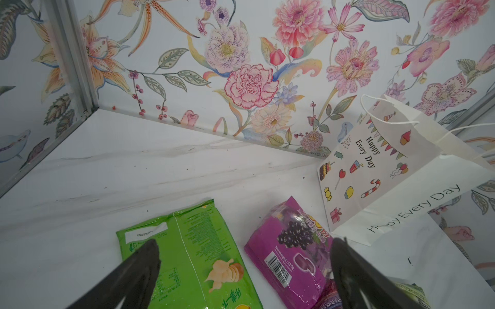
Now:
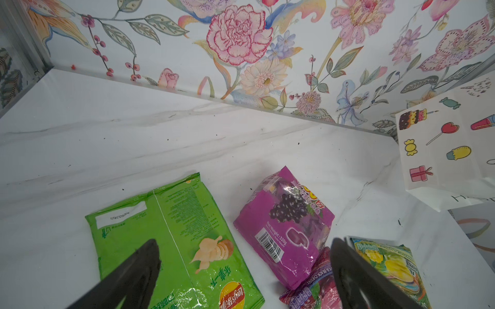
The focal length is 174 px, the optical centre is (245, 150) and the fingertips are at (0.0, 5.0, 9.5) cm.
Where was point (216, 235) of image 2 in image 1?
[228, 258]
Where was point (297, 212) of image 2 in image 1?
[303, 239]
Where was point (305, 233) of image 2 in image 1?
[311, 260]
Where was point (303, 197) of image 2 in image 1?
[309, 225]
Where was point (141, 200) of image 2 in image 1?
[163, 221]
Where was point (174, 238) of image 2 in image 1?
[190, 257]
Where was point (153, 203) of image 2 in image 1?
[173, 224]
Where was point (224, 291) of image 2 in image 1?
out of view
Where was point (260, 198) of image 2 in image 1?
[268, 224]
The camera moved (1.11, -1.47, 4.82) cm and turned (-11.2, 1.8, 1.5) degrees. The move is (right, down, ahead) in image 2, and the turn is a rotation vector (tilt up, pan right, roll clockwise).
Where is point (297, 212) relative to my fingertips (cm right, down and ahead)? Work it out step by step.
In image 1: (303, 239)
Lens distortion: small, but non-square pixels can throw off triangulation
Estimated depth ≈ 30.2 cm
Right of the camera ≈ 9.1 cm
Down from the camera ≈ 10.1 cm
Offset = (right, down, depth) − fingertips = (9.1, 10.1, 30.2) − (0.0, 5.0, 9.5) = (9.1, 5.1, 20.7) cm
Between the fingers? no
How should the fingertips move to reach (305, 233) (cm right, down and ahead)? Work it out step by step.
In image 1: (311, 260)
Lens distortion: small, but non-square pixels can throw off triangulation
Estimated depth ≈ 28.3 cm
Right of the camera ≈ 9.8 cm
Down from the camera ≈ 12.7 cm
Offset = (right, down, depth) − fingertips = (9.8, 12.7, 28.3) − (0.0, 5.0, 9.5) = (9.8, 7.7, 18.8) cm
Between the fingers? no
